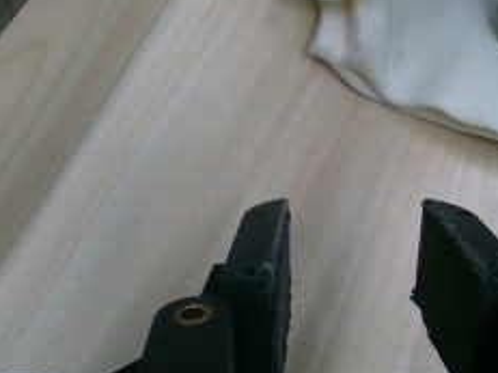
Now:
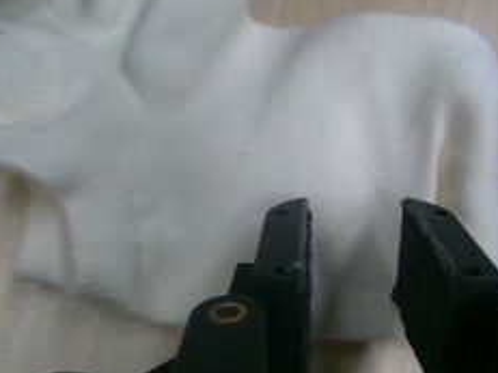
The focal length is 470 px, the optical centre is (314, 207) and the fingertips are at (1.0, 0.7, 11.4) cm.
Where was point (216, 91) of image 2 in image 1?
out of view
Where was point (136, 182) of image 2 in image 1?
[399, 8]
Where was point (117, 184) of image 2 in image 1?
[388, 7]
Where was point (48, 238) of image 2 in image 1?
[339, 29]
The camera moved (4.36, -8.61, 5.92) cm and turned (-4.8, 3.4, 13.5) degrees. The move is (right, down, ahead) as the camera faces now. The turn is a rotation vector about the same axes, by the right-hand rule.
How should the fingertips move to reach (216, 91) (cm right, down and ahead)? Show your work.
Same point in image 1: out of view, so can't triangulate
Depth ≈ 12.2 cm
Right of the camera = (x - centre x) * depth / focal length = (216 - 314) * 12.2 / 470 = -2.5 cm
Down from the camera = (y - centre y) * depth / focal length = (91 - 207) * 12.2 / 470 = -3.0 cm
From the fingertips = (right, down, depth) - fingertips = (-2.5, -3.0, 12.2) - (1.0, 0.7, 11.4) = (-3.5, -3.7, 0.8) cm
Between the fingers? no
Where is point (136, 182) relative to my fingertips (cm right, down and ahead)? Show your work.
Same point in image 1: (399, 8)
Lens distortion: small
With the camera's turn undone = (399, 8) rotated by (4.8, -3.4, -13.5) degrees = (319, -50)
Shift in y = -50 - 182 = -232 px
Pixels from centre = -50 - 207 = -257 px
Depth = (focal length * move down - pixels from centre * move ahead) / shift = (470 * (-8.61) - (-257) * 5.92) / (-232) = (-4046.7 - (-1521.44)) / (-232) = -2525.26 / (-232) = 10.9 cm
Right of the camera = (x - centre x) * depth / focal length = (136 - 314) * 10.9 / 470 = -4.1 cm
Down from the camera = (y - centre y) * depth / focal length = (182 - 207) * 10.9 / 470 = -0.6 cm
From the fingertips = (right, down, depth) - fingertips = (-4.1, -0.6, 10.9) - (1.0, 0.7, 11.4) = (-5.1, -1.3, -0.5) cm
Between the fingers? no
